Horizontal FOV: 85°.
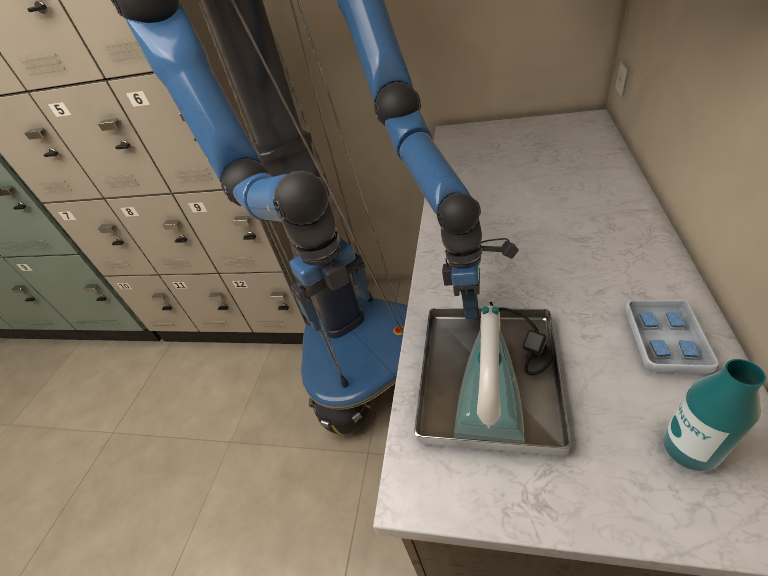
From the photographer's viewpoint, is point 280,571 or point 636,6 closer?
point 636,6

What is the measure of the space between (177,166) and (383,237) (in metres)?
1.017

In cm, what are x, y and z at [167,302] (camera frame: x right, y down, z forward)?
(-102.5, 6.9, 196.7)

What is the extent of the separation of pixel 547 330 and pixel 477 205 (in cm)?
30.4

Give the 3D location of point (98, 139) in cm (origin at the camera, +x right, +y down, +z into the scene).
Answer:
(-95.8, -49.8, 139.3)

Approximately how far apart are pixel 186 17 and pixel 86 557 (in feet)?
5.914

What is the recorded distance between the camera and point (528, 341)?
793mm

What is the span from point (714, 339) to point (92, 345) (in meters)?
2.764

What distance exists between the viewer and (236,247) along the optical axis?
164.5cm

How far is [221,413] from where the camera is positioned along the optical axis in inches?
73.47

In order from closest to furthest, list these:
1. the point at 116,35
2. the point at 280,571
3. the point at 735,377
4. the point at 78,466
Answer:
the point at 735,377 → the point at 116,35 → the point at 280,571 → the point at 78,466

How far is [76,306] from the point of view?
211.0cm

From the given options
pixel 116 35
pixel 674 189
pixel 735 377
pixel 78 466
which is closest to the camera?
pixel 735 377

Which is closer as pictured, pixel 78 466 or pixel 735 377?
pixel 735 377

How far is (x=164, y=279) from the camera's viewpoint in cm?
185.2

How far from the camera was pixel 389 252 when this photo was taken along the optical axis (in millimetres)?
2201

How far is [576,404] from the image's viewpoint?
72.8 centimetres

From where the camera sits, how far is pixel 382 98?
2.880ft

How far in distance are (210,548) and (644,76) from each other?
205.6 cm

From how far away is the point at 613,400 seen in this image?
722 millimetres

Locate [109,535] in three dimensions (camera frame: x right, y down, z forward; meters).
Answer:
(-1.026, 0.925, 1.553)

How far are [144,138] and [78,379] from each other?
1.498m
